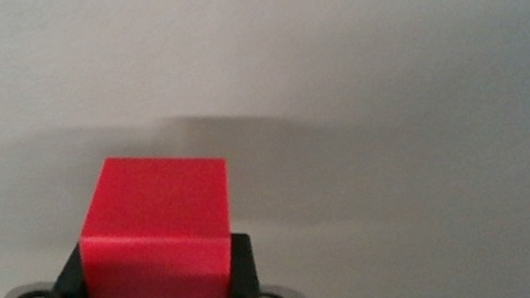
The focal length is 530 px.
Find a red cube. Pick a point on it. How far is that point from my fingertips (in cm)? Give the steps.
Where the fingertips would meet: at (163, 285), depth ≈ 16.4 cm
Red cube: at (155, 236), depth ≈ 12.3 cm
Ahead = object depth − fingertip depth = 12.3 − 16.4 = -4.1 cm
Right of the fingertips ≈ 0.1 cm
Down from the fingertips ≈ -2.7 cm
Distance = √(ahead² + right² + down²) = √((-4.1)² + 0.1² + (-2.7)²) = 4.9 cm
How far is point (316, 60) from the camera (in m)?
0.163
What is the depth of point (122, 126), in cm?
17.2
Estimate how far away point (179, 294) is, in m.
0.128
